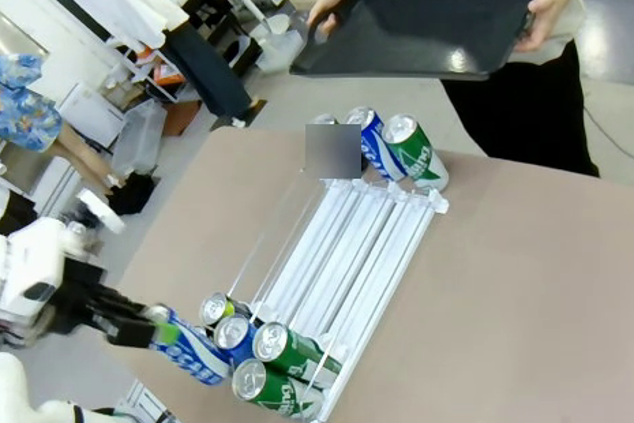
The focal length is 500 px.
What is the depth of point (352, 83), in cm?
240.5
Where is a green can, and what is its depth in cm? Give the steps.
Position in the image: (295, 355)
Edge pixels: (286, 375), (305, 337)
Span in pixels = √((305 − 286)² + (375 − 337)²) = 42 px
Actual span ≈ 5.2 cm
Distance from the camera = focal length × actual span ÷ span in pixels = 500 × 5.2 ÷ 42 = 61.9 cm
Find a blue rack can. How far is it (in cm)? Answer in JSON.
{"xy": [186, 345], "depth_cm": 56.7}
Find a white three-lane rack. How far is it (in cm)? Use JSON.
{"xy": [322, 273], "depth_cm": 77.5}
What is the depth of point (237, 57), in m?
2.87
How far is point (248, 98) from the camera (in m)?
2.67
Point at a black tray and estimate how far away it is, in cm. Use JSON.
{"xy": [434, 25], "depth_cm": 62.2}
